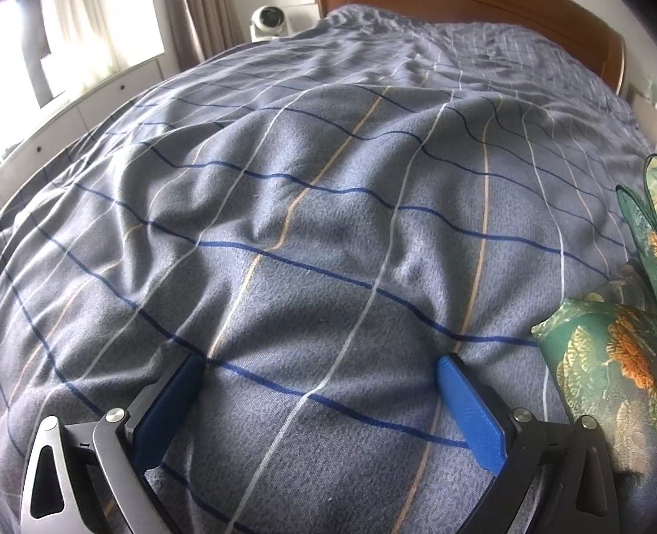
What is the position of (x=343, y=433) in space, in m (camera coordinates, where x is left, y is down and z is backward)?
(-0.005, 0.048, -0.071)

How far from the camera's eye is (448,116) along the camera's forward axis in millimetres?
159

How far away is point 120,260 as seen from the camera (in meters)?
0.12

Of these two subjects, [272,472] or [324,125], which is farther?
[324,125]

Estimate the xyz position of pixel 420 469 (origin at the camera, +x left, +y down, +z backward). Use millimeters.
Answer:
(-29, 61, -65)

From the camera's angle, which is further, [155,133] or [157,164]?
[155,133]

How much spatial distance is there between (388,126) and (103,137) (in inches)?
14.16

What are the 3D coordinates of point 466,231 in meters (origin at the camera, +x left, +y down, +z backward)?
(-0.065, -0.017, -0.119)

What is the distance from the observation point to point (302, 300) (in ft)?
0.32

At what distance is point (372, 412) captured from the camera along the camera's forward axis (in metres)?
0.07

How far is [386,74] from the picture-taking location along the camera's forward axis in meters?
0.28

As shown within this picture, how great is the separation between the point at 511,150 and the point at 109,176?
32.0 cm

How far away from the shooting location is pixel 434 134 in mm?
153

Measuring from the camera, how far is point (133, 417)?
5.7cm

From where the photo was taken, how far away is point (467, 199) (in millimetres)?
131

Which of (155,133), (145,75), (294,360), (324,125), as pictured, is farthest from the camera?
(145,75)

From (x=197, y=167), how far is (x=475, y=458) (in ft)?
0.64

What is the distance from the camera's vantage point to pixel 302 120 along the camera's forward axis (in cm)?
15.7

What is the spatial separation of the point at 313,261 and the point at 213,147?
11.3 centimetres

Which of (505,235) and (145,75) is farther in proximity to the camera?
(145,75)

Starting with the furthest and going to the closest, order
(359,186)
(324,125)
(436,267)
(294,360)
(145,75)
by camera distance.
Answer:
(145,75), (324,125), (359,186), (436,267), (294,360)

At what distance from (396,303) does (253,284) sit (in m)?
0.05

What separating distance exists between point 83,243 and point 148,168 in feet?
0.23
